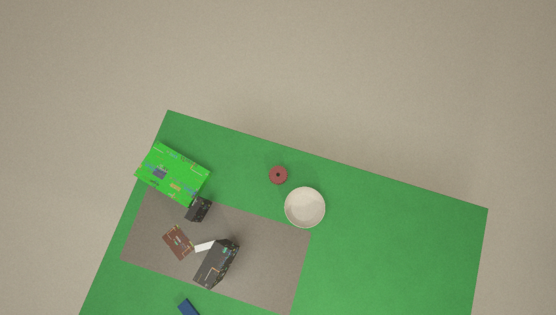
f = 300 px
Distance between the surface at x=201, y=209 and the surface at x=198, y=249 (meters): 0.113
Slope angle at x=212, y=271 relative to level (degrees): 0
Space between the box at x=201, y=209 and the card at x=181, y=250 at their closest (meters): 0.047
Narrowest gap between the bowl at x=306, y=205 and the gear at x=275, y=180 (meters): 0.036
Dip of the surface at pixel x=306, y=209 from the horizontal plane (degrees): 0
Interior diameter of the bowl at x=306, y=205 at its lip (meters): 0.109
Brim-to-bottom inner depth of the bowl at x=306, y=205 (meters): 0.032
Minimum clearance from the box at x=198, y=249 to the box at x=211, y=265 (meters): 0.007
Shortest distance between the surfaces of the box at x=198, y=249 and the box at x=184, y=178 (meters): 0.103
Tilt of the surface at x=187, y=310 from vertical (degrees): 90
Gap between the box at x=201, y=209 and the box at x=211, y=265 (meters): 0.085
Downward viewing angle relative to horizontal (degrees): 77
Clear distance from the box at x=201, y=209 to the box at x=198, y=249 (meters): 0.057
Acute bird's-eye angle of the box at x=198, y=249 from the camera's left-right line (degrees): 15
